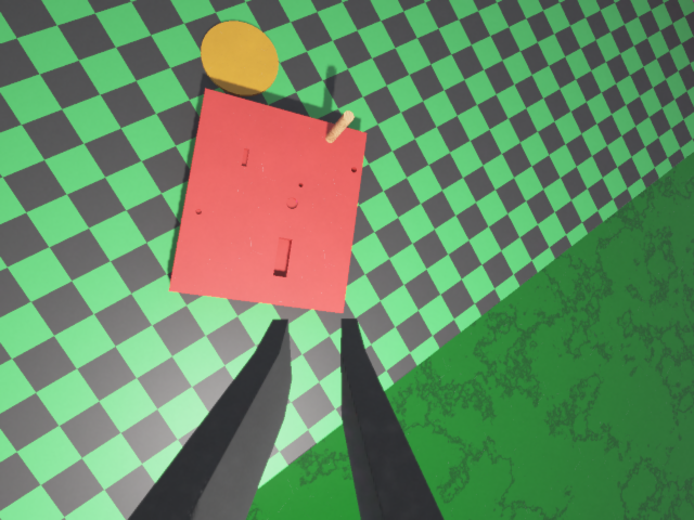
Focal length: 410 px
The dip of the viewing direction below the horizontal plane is 71 degrees.
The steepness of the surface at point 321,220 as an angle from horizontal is 0 degrees.
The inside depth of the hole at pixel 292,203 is 4 millimeters.
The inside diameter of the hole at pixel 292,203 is 12 millimeters.
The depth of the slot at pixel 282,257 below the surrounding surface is 12 millimeters.
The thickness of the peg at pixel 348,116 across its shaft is 11 millimeters.
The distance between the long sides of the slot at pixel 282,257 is 14 millimeters.
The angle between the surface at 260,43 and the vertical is 90 degrees.
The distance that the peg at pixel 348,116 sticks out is 63 millimeters.
